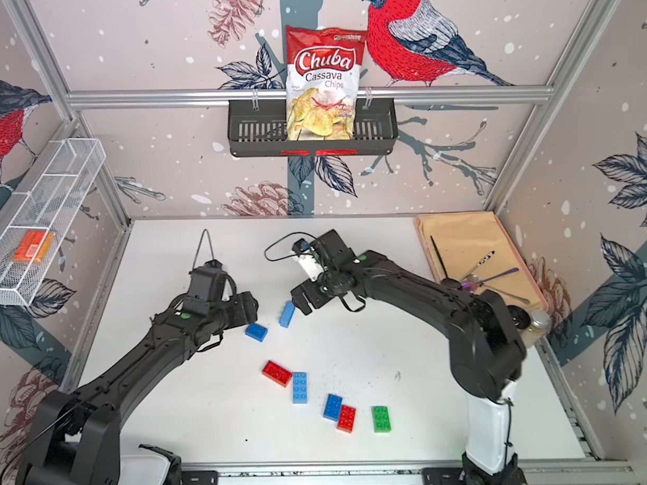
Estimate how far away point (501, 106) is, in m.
1.018
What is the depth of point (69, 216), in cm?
80.4
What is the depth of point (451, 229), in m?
1.176
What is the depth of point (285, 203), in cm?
125.0
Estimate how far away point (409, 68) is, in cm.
94.1
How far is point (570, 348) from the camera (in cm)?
92.9
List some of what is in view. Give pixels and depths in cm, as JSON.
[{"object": "white wire basket", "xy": [0, 274], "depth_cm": 70.2}, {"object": "chuba cassava chips bag", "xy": [324, 64], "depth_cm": 86.2}, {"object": "spoon with patterned handle", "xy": [485, 258], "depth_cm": 110.6}, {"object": "orange block in basket", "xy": [32, 247], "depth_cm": 72.7}]
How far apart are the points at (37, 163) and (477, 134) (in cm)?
113.4
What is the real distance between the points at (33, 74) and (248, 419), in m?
0.916
